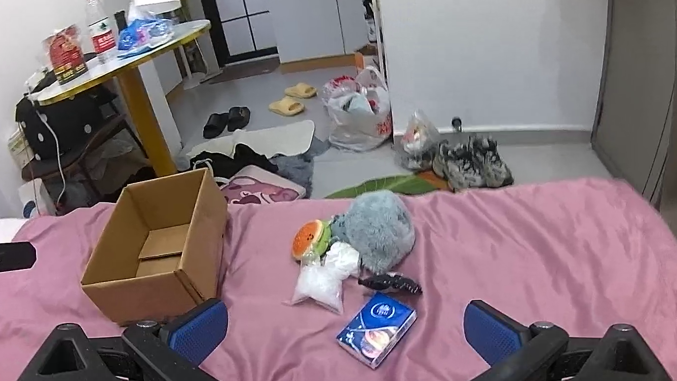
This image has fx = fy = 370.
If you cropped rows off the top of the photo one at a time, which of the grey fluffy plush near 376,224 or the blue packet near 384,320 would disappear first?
the grey fluffy plush
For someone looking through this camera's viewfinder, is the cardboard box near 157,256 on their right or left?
left
